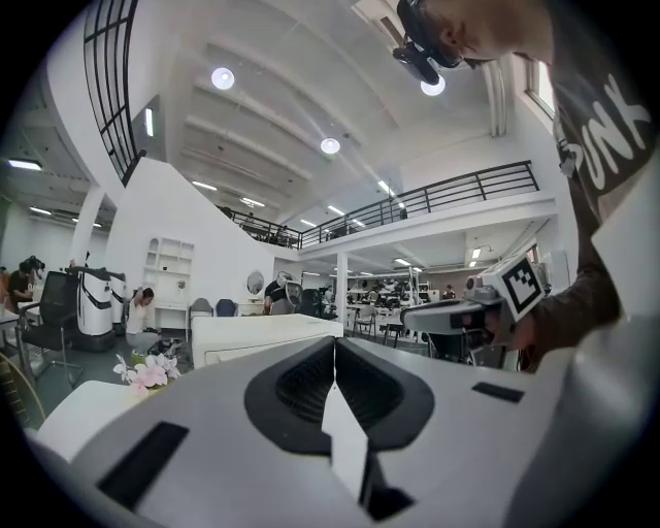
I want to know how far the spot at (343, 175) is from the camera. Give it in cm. 619 cm
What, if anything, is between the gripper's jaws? A thin white piece with a pointed top is visible between the dark jaws, though it's unclear whether it is firmly held.
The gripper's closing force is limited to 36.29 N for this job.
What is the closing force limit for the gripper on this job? The closing force limit is 36.29 N.
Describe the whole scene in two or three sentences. A wide-angle view looks over a gripper into a large white indoor space with round ceiling lights and a railed upper level. A person with a device on their head leans in at the right, near a block with a black-and-white square marker. Pink and white flowers are at the left, and other people, chairs and furniture can be seen farther back.
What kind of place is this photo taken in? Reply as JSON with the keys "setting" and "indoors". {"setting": "large open workspace with an upper level", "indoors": true}
